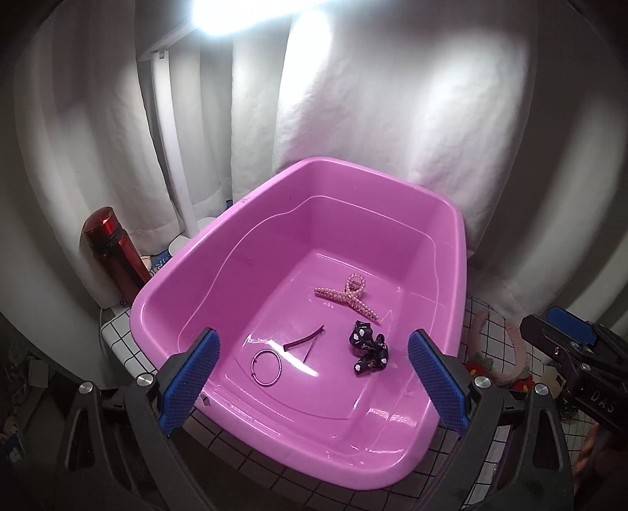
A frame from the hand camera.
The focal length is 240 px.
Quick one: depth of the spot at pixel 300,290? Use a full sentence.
Measured from the camera, the spot at pixel 300,290 is 41.2 cm away.

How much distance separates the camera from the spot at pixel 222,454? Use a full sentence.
The spot at pixel 222,454 lies at roughly 21.8 cm from the camera.

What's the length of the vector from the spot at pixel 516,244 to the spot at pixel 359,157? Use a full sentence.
In the real scene, the spot at pixel 516,244 and the spot at pixel 359,157 are separated by 32.5 cm, point to point.

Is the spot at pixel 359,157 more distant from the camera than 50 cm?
No

